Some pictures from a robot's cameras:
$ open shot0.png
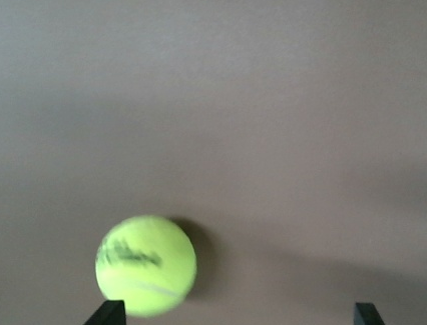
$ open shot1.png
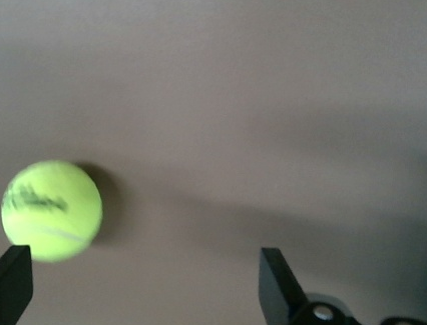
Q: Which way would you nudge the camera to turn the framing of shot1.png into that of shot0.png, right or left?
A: left
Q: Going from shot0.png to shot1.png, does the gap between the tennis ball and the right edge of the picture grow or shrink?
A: grow
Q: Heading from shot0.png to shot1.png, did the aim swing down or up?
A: down
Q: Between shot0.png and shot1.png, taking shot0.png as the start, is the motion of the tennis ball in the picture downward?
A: no
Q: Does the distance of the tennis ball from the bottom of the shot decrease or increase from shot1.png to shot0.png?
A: decrease
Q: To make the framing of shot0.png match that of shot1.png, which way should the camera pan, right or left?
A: right
